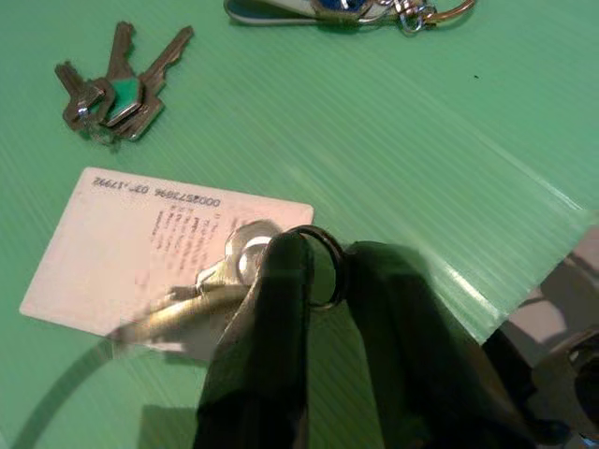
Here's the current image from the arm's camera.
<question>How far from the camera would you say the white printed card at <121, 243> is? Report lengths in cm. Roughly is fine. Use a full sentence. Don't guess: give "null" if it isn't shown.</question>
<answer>The camera is separated from the white printed card at <121, 243> by 12cm.</answer>
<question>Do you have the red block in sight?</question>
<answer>no</answer>
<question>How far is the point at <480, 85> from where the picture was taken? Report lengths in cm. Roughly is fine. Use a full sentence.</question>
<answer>Along the camera's viewing axis, the point at <480, 85> is 13cm out.</answer>
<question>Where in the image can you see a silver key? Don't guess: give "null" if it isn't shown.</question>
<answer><238, 257></answer>
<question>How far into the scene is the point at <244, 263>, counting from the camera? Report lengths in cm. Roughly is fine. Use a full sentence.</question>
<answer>The distance between the camera and the point at <244, 263> comes out to 11cm.</answer>
